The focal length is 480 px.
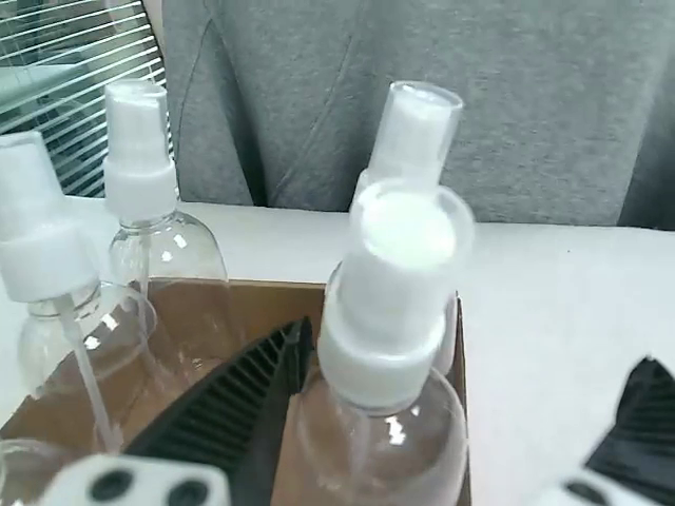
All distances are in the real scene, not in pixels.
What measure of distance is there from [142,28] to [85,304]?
1063mm

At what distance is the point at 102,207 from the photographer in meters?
0.423

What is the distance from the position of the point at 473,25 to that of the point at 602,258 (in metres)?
0.158

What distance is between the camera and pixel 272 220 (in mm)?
367

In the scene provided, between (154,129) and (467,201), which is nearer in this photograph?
(154,129)

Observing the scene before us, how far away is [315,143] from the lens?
0.368 meters

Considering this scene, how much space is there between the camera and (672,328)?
0.796 ft

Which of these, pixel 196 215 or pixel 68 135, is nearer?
pixel 196 215

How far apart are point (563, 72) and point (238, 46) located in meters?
0.217

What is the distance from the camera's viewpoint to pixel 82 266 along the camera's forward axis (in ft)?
0.420

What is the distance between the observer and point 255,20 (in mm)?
329

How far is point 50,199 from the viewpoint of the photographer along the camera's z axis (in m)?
0.122

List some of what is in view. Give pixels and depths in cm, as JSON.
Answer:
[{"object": "box", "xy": [272, 307], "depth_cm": 22.8}]

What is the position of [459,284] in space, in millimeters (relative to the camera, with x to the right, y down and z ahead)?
(77, 22, 288)

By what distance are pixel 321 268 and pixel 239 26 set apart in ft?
0.589

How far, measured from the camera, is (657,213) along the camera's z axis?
1.129ft

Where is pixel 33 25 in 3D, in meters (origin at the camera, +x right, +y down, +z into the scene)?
(-0.537, -0.400, 0.859)

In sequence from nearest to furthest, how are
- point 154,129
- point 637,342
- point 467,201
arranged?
point 154,129, point 637,342, point 467,201
